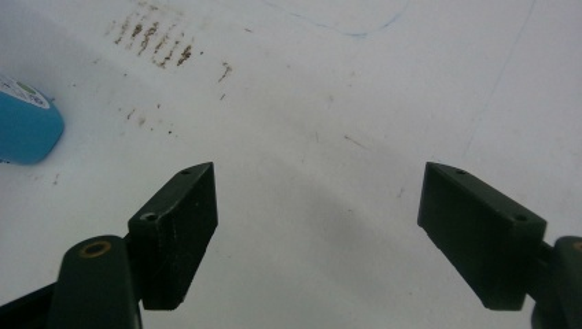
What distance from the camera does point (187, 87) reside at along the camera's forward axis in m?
0.20

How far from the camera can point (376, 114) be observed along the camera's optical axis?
181 mm

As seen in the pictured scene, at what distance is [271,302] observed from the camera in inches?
6.44

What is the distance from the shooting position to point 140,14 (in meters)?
0.22

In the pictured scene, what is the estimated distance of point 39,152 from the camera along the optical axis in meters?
0.19

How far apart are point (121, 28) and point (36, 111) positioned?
0.08 metres

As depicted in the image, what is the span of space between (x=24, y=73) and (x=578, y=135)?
1.195 feet

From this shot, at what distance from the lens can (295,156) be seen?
0.592ft

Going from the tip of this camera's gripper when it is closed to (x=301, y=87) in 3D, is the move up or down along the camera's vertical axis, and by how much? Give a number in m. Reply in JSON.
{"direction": "up", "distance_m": 0.056}

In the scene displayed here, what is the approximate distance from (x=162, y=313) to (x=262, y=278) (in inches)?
2.40

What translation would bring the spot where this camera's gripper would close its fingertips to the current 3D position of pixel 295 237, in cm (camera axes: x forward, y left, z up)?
(5.7, 0.6, -3.5)

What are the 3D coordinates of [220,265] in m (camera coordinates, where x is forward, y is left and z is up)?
(0.171, 0.040, -0.058)

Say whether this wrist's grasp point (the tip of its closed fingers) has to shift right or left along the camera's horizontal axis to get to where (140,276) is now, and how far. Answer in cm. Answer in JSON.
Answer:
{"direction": "left", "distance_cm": 4.4}

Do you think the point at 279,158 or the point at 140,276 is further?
the point at 279,158

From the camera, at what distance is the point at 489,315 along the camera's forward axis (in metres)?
0.15

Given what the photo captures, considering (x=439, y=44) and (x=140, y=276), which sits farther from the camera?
(x=439, y=44)

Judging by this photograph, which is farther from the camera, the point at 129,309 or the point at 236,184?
the point at 236,184

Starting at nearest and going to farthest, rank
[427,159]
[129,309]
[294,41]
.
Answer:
[129,309] → [427,159] → [294,41]

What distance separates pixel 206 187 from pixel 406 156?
0.403 ft

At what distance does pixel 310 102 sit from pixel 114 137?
0.433 feet

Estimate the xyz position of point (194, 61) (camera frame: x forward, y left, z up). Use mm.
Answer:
(204, 66, 71)

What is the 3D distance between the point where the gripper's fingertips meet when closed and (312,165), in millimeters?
66

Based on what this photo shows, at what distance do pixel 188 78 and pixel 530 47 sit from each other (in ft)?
0.71

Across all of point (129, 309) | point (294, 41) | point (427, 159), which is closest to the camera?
point (129, 309)

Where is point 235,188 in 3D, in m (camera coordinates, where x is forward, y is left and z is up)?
(0.180, 0.033, -0.015)

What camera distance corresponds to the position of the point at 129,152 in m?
0.19

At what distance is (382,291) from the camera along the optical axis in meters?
0.16
